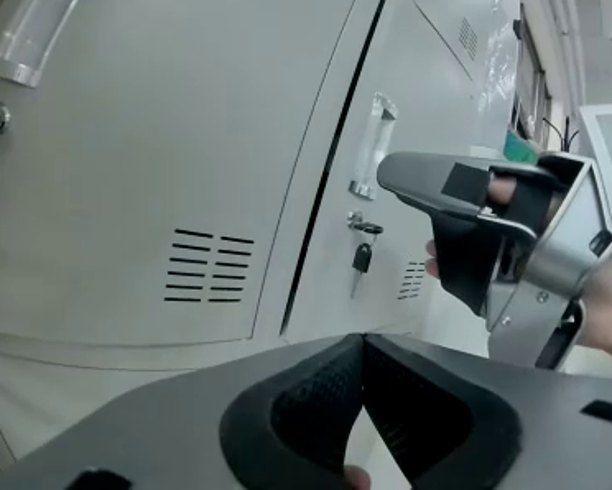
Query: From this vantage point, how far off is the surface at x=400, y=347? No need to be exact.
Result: 0.09 m.
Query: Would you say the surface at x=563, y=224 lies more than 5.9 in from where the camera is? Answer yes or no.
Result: No.
